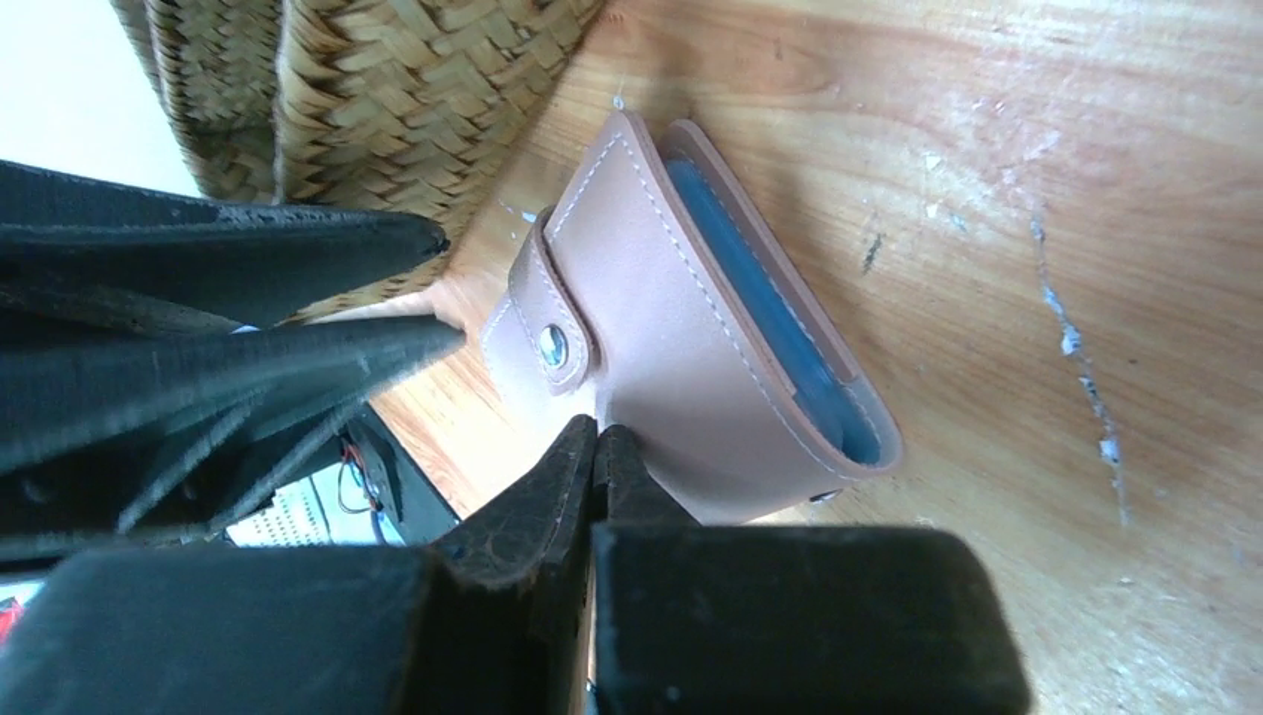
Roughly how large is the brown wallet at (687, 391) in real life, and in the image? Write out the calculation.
True size ≈ 7.4 cm
Edges: (561, 200), (767, 512)
Size in pixels = √((767 - 561)² + (512 - 200)²) = 374 px
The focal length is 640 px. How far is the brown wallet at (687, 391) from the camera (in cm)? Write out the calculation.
Depth = focal length · true size / size in pixels = 640 · 7.4 / 374 = 12.7 cm
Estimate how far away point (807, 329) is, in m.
0.110
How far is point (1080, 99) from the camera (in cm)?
7.4
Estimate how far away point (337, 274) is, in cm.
14.8
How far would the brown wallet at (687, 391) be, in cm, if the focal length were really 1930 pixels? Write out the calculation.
Depth = focal length · true size / size in pixels = 1930 · 7.4 / 374 = 38.2 cm
